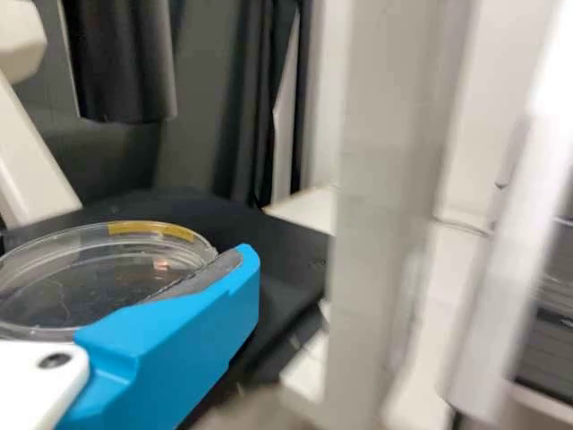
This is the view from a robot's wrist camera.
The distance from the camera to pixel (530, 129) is 0.155 m.
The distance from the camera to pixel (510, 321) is 0.166 m.
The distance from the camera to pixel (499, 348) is 0.169 m.
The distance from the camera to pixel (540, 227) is 0.156 m.
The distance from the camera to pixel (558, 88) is 0.146 m.
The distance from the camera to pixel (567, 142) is 0.146 m.
